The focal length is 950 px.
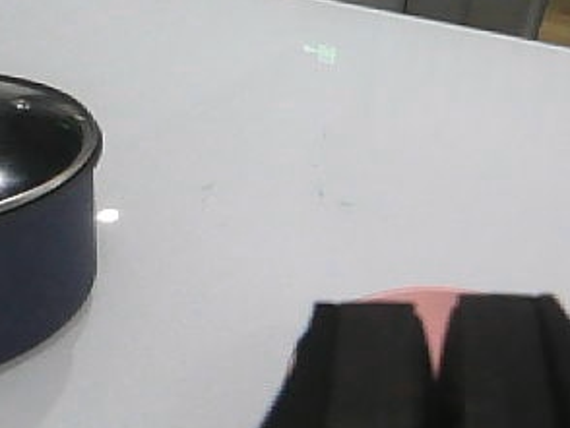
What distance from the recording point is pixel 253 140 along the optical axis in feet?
2.340

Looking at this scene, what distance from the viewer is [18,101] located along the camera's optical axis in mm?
521

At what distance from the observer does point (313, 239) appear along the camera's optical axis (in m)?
0.598

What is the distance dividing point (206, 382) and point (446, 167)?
0.279m

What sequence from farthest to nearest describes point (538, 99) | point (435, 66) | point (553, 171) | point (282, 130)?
point (435, 66), point (538, 99), point (282, 130), point (553, 171)

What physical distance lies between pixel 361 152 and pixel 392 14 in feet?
1.076

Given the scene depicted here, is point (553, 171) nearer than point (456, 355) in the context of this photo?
No

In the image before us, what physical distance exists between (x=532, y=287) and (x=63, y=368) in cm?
26.0

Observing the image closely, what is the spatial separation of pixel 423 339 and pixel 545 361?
0.044 ft

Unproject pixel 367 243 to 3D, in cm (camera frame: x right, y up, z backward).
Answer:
(5.1, -1.8, -59.5)

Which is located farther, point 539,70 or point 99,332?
point 539,70

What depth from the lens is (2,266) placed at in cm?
45.5

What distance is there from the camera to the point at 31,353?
50.0 cm

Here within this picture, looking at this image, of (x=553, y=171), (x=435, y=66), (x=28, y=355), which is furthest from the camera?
(x=435, y=66)

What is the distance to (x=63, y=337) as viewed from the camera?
0.511 meters

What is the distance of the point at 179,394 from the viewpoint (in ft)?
1.562

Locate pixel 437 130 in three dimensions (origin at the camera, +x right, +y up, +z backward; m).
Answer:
(0.119, 0.065, -0.742)

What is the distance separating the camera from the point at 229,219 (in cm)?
61.6

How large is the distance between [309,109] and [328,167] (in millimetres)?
100

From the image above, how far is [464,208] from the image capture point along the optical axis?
63.7 cm

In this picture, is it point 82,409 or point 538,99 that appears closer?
point 82,409

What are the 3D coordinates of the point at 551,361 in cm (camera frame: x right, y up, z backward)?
(2.7, -1.5, -9.6)

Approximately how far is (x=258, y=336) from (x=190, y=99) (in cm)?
31.0
